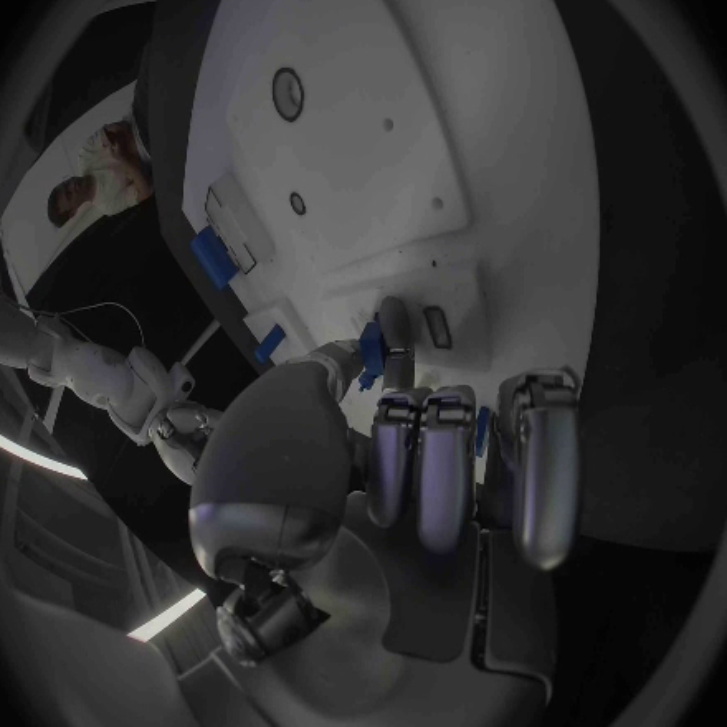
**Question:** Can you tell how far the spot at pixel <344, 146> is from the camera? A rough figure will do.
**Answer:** 3 inches.

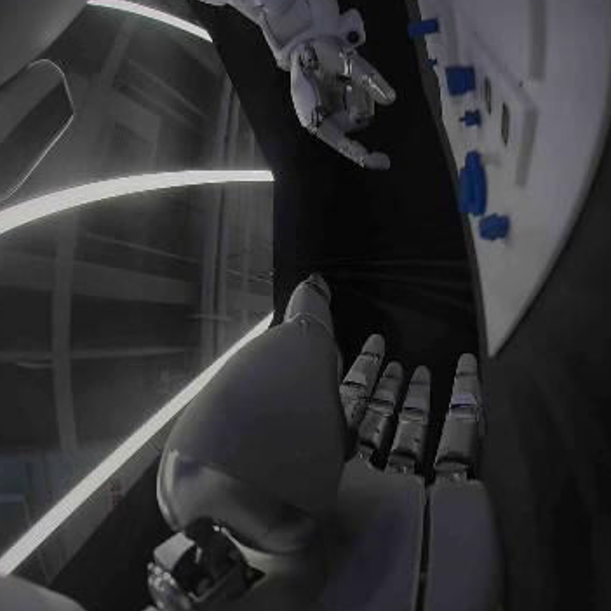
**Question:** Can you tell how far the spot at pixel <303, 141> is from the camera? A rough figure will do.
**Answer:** 54 inches.

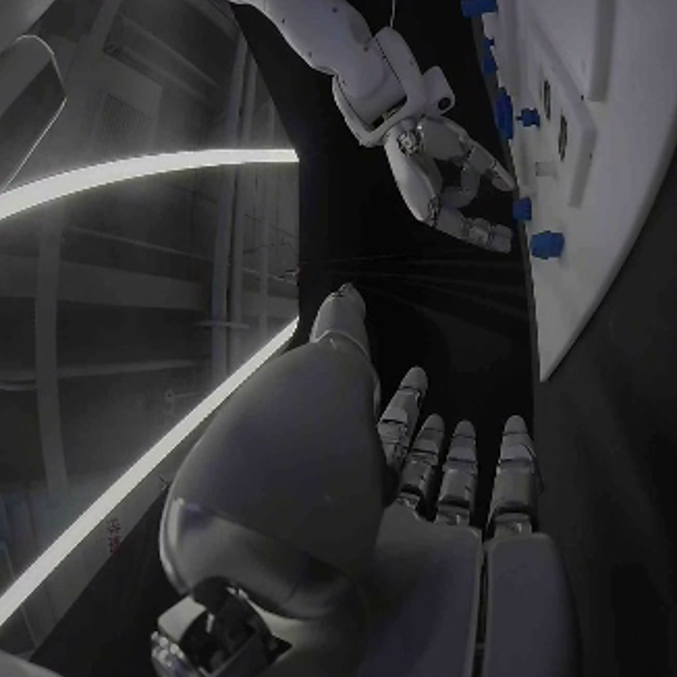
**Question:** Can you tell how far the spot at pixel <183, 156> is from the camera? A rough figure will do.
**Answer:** 61 inches.

